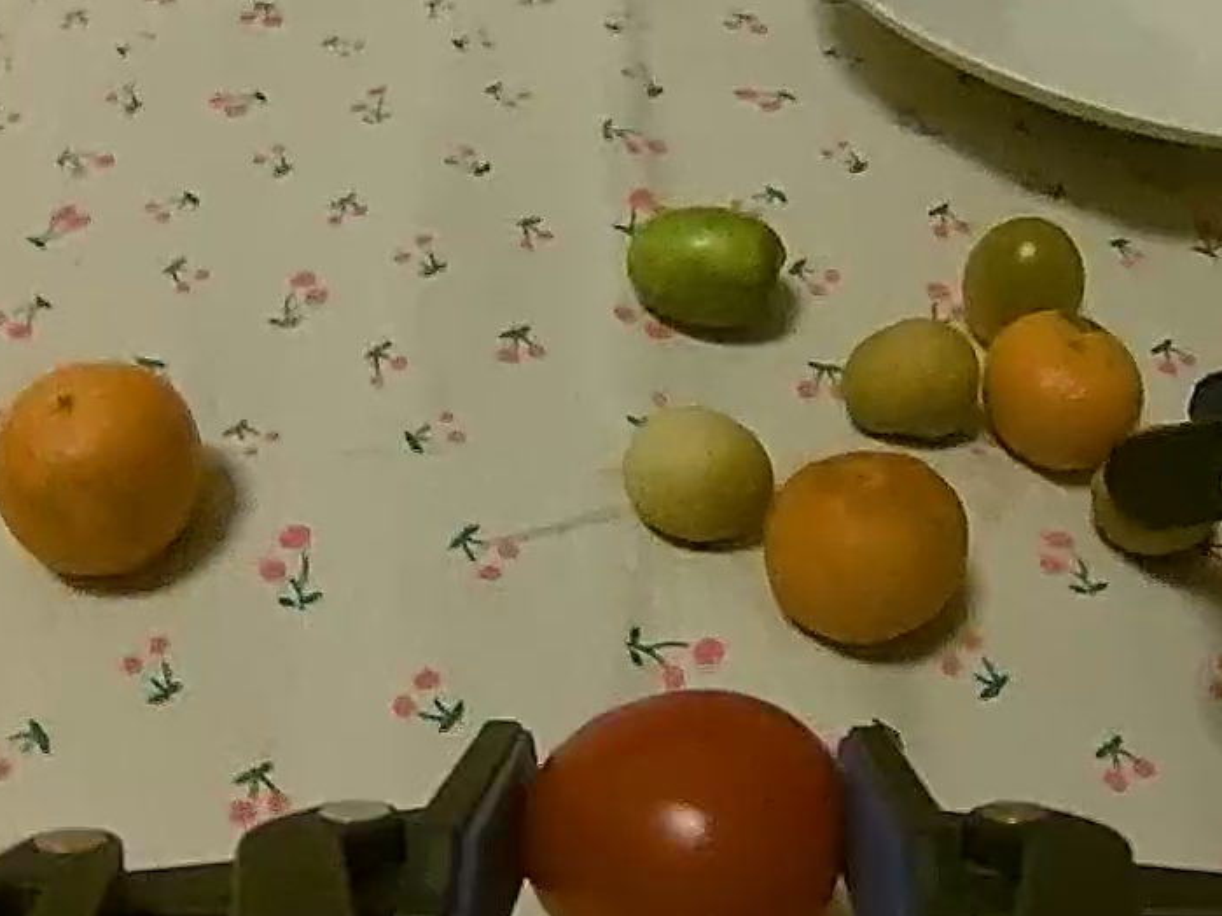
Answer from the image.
The real width of the orange at (864, 539) is roughly 3.6 cm.
The distance from the pale yellow fruit at (700, 476) to the red tomato at (680, 839) is 11.5 cm.
The distance between the camera and the pale yellow fruit at (700, 476) comes out to 23.7 cm.
Along the camera's viewing axis, the red tomato at (680, 839) is 12.7 cm out.
